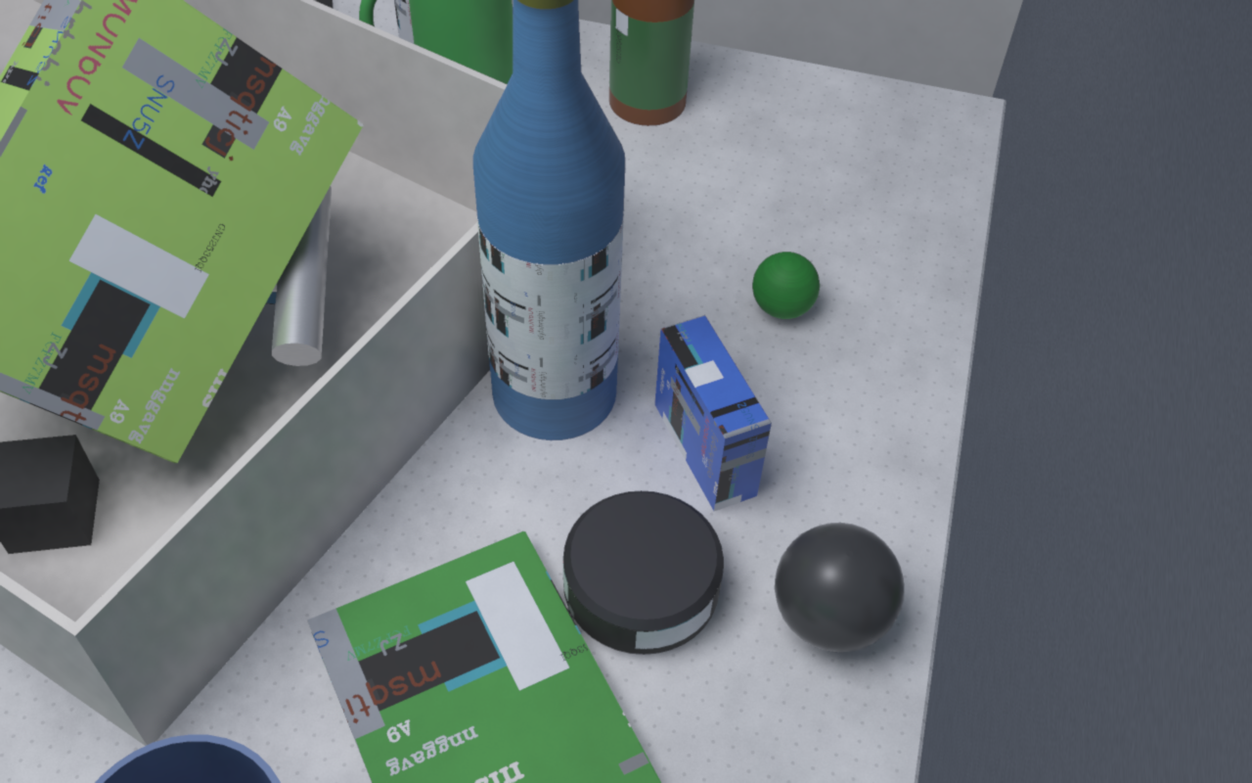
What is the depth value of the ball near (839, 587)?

~63.5 cm

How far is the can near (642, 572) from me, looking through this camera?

~66.8 cm

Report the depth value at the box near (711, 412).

~68.7 cm

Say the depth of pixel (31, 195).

~61.2 cm

